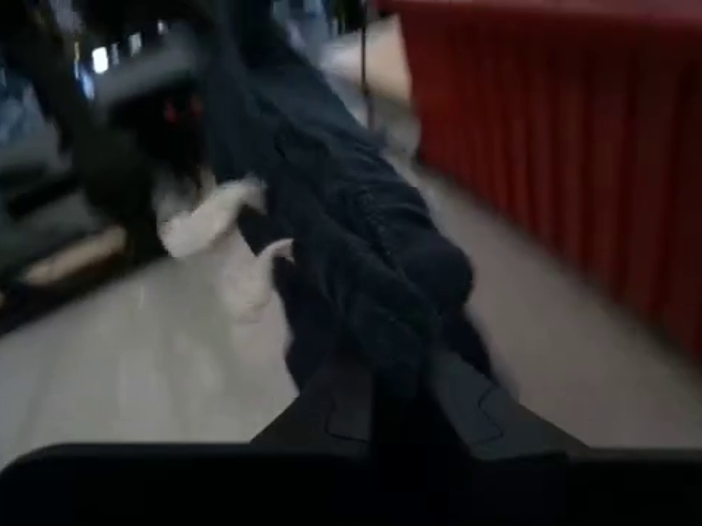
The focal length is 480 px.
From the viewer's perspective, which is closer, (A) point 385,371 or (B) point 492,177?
(A) point 385,371

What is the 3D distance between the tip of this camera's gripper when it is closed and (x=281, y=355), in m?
0.340

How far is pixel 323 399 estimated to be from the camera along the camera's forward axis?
70mm

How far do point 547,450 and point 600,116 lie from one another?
271 millimetres

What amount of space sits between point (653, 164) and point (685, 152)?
2.4cm

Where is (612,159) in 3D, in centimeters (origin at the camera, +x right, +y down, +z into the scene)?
(15.4, -6.1, 28.4)

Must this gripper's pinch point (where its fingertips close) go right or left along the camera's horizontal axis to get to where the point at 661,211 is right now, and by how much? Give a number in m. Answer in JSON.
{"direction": "right", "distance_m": 0.165}

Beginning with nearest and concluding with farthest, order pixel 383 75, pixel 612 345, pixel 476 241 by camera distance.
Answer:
pixel 612 345 < pixel 476 241 < pixel 383 75

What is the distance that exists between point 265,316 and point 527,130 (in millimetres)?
295

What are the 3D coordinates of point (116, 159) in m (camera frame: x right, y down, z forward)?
(-0.284, -0.125, 0.563)

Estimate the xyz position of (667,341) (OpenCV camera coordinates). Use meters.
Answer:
(0.225, 0.056, 0.343)

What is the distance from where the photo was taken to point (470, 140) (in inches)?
18.05

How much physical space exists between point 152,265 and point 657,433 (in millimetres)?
573

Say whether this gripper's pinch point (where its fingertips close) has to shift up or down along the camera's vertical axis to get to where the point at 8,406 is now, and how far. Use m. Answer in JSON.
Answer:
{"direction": "down", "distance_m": 0.131}

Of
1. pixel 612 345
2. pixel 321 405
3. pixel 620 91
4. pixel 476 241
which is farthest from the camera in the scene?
pixel 476 241

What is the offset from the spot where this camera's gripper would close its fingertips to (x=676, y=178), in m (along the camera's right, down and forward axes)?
(0.159, -0.062, 0.137)

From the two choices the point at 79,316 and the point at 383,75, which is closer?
the point at 79,316

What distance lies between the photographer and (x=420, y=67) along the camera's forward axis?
0.475 m

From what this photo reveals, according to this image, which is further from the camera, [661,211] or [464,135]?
[464,135]

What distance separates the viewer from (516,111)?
1.170 feet

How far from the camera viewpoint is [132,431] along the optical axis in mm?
411

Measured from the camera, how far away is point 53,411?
0.455m

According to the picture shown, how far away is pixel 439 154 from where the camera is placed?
0.552 m

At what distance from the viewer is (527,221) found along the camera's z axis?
0.432 m

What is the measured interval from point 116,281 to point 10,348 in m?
0.143

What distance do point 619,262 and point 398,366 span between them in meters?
0.294

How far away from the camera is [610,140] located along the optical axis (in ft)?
0.907
